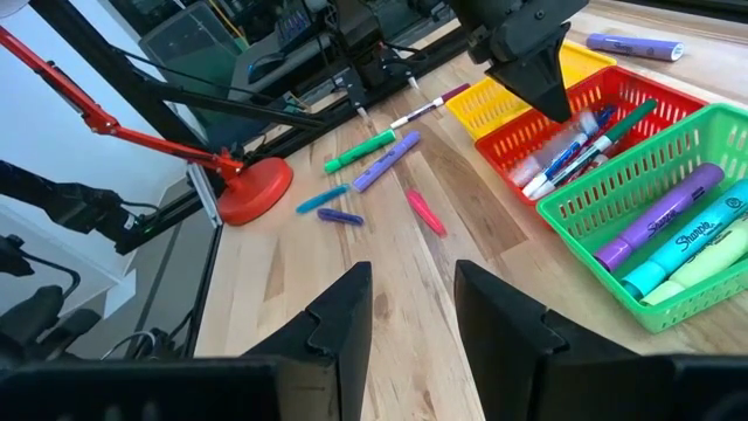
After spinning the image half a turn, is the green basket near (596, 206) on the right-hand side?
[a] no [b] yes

[a]

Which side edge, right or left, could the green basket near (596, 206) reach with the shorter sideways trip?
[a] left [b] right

[b]

